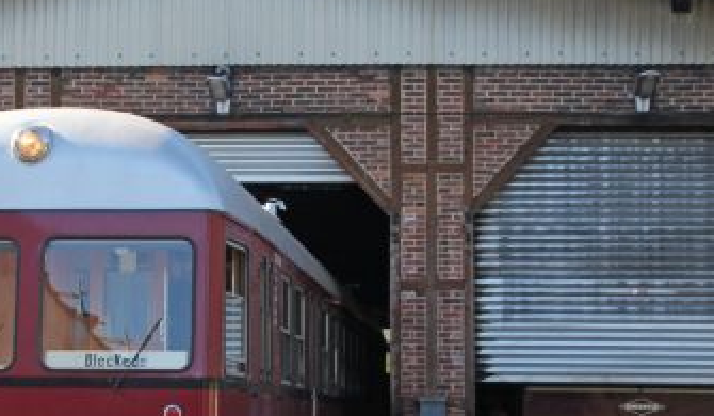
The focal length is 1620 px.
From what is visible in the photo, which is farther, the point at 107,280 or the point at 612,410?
the point at 612,410

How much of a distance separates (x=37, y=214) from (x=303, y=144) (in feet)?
24.7

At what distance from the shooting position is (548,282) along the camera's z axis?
1635cm

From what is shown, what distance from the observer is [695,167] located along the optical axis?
1642cm

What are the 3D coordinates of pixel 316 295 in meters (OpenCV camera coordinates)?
(-0.35, 0.76, 14.17)

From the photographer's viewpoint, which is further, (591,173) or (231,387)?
(591,173)

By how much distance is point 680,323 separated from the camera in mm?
16280

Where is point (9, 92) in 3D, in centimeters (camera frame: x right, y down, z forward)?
(-351, -116, 1627)

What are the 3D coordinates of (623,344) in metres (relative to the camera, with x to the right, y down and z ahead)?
(2.66, 1.36, 16.33)

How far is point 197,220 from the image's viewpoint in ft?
29.3

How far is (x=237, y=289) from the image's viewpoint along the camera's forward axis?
9.64 m

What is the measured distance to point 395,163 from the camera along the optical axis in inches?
641

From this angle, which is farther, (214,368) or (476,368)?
(476,368)

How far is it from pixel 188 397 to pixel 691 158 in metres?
8.89

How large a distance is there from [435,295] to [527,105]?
2097 millimetres

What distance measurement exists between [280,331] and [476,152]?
5166 millimetres

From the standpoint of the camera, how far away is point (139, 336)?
889 centimetres

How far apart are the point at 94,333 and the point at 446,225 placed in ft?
25.3

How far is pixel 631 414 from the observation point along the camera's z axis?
1674 cm

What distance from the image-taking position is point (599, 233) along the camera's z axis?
16.4m

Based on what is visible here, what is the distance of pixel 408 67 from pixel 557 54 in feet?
4.87
